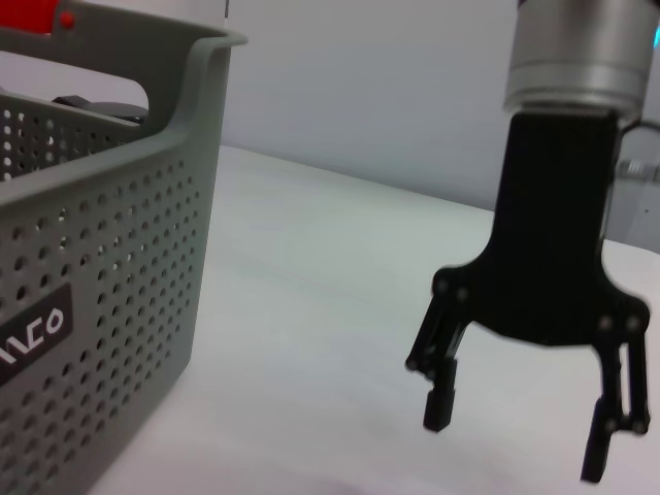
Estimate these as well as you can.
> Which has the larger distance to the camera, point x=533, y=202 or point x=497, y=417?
point x=497, y=417
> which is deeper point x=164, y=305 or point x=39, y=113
point x=39, y=113
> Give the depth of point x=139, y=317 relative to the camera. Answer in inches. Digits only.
11.0
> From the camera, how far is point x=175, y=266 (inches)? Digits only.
12.1
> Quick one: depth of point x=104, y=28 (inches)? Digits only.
14.0
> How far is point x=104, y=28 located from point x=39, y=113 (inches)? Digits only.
2.9
